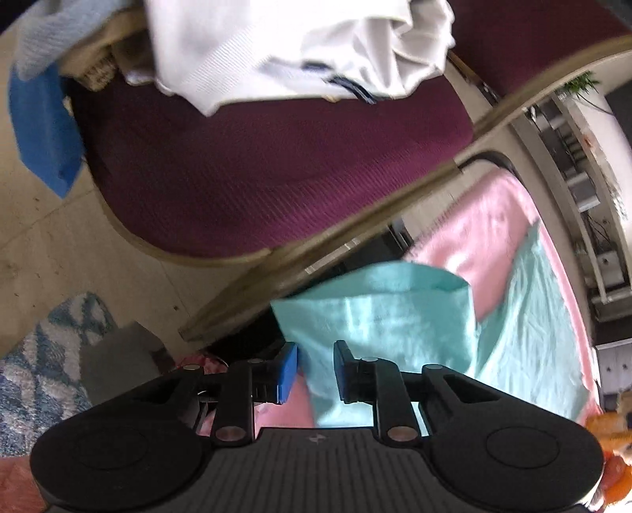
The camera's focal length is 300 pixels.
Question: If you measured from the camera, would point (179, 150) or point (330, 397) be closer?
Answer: Point (179, 150)

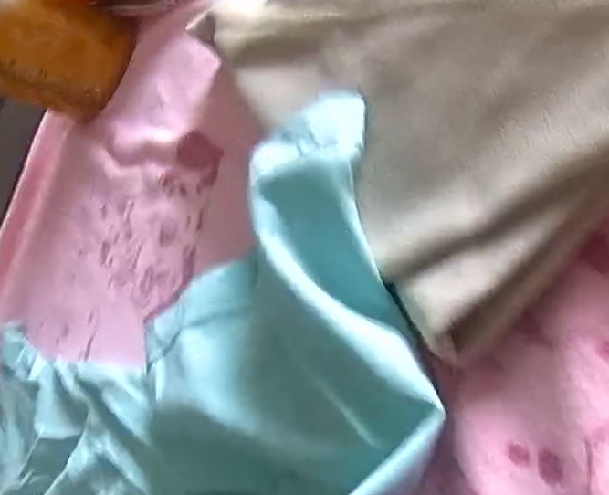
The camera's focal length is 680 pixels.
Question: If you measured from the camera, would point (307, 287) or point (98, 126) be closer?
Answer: Point (307, 287)

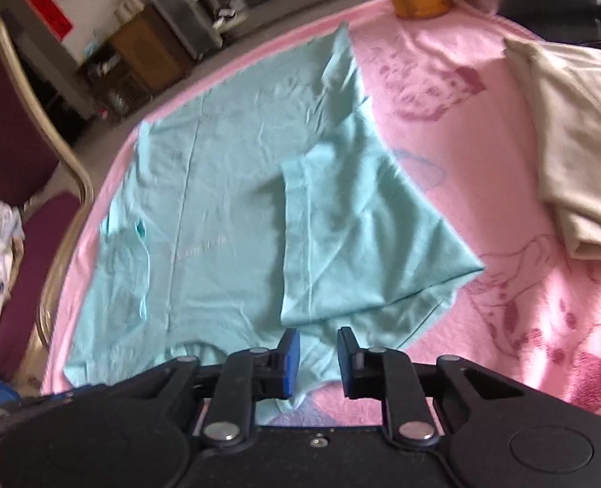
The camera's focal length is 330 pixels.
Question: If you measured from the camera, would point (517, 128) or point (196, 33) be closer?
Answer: Point (517, 128)

